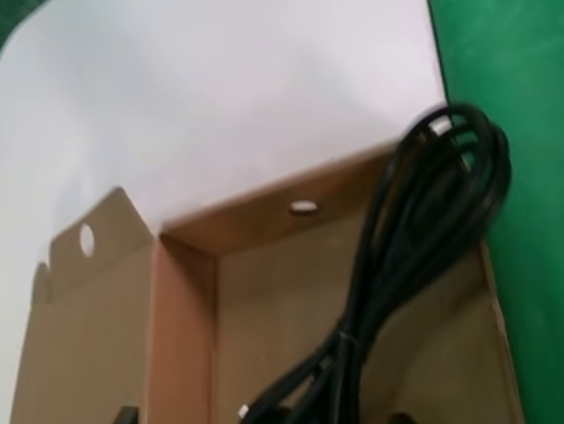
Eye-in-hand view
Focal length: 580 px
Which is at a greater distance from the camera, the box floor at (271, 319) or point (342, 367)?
I'd go with the box floor at (271, 319).
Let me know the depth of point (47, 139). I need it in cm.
It's roughly 54.4 centimetres from the lens.
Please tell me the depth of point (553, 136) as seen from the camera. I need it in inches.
That's 11.3 inches.
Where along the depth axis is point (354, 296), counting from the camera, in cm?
It's roughly 25.4 centimetres from the lens.
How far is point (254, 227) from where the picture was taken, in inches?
I'd estimate 13.2 inches.
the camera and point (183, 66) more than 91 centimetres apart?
no
